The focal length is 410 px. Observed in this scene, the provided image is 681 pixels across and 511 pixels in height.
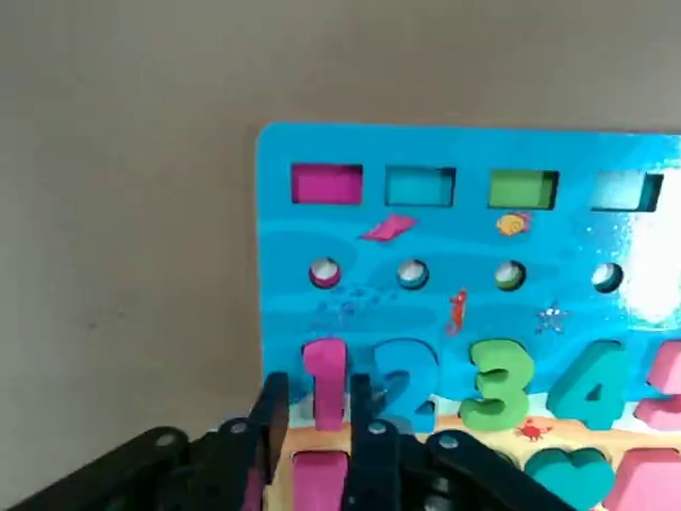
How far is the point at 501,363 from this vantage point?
164 millimetres

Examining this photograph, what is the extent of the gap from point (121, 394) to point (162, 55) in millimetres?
137

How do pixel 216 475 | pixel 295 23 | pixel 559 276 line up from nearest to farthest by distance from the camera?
1. pixel 216 475
2. pixel 295 23
3. pixel 559 276

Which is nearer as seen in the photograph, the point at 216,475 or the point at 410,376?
the point at 216,475

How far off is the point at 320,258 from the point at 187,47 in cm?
8.6

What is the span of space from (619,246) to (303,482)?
0.531ft

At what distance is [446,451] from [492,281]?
80 mm

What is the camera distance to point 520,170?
0.151 metres

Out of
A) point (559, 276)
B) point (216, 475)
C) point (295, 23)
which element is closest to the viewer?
point (216, 475)

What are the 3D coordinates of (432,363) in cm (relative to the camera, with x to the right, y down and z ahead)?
(3.6, 4.1, 16.5)

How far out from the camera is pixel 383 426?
10.7cm

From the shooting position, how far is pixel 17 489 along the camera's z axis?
188 millimetres

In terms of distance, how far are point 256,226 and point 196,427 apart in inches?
3.77

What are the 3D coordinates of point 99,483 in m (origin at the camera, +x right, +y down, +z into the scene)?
(-0.052, 0.048, 0.088)

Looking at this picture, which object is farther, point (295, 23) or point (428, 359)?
point (428, 359)

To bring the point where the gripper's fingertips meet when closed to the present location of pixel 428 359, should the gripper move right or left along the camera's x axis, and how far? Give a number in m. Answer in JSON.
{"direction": "right", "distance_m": 0.042}

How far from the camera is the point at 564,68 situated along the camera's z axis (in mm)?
144

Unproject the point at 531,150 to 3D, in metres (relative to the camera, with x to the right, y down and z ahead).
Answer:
(0.068, -0.040, 0.147)

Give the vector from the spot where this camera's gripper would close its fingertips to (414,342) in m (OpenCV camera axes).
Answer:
(0.037, -0.018, 0.010)

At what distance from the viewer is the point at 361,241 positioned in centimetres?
15.5

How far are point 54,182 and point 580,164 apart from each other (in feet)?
0.633

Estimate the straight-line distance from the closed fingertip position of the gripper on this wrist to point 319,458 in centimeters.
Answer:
4.2

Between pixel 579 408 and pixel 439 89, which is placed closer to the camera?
pixel 439 89

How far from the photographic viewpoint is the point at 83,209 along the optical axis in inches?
6.07

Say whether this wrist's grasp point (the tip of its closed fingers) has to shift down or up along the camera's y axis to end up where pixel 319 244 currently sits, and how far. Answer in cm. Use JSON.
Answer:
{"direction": "up", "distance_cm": 5.7}

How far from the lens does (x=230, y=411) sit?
7.07 inches

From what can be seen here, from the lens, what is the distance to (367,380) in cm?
14.1
